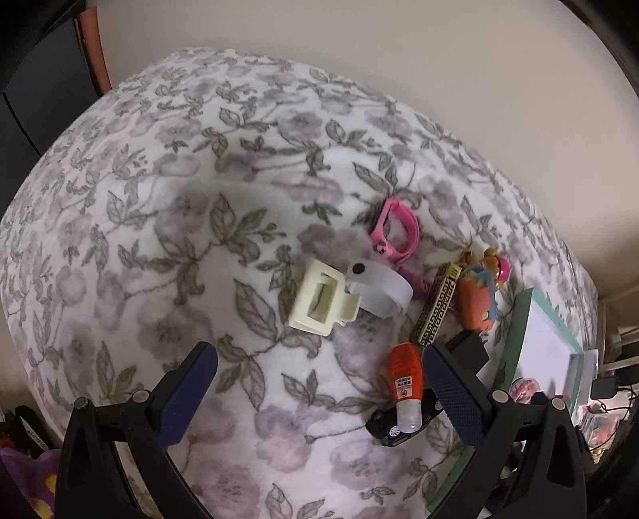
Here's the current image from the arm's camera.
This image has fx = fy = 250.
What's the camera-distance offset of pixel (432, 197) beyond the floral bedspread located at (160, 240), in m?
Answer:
0.06 metres.
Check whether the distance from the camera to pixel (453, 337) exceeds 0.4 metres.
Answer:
No.
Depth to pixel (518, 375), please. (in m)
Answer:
0.21 metres.
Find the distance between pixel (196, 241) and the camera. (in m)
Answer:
0.21 metres.
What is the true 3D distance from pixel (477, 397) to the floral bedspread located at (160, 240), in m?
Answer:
0.26 metres.
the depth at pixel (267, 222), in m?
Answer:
0.23 metres.
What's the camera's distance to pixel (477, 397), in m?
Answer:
0.07 metres.
